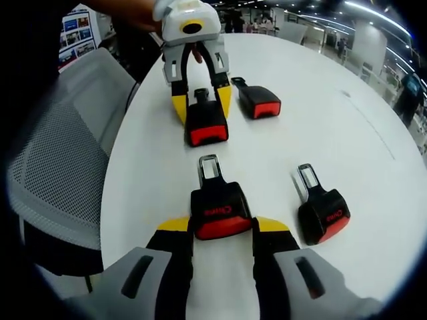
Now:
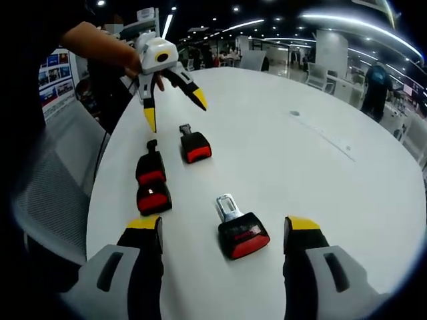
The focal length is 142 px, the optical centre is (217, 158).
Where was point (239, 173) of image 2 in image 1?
[310, 141]
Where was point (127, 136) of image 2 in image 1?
[162, 85]
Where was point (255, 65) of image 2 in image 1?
[294, 38]
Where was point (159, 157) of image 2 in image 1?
[220, 107]
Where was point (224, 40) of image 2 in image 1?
[258, 9]
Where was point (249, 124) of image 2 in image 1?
[306, 92]
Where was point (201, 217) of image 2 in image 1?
[277, 187]
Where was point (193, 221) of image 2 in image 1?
[268, 191]
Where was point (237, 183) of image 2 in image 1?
[310, 151]
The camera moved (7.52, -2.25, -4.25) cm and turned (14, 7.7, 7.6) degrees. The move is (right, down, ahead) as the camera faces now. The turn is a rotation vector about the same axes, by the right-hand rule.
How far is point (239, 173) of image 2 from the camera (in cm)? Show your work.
In image 1: (310, 141)
Lens distortion: too large to triangulate
Estimated depth ≈ 24.4 cm
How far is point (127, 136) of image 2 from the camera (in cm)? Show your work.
In image 1: (162, 85)
Lens distortion: too large to triangulate
Estimated depth ≈ 38.8 cm
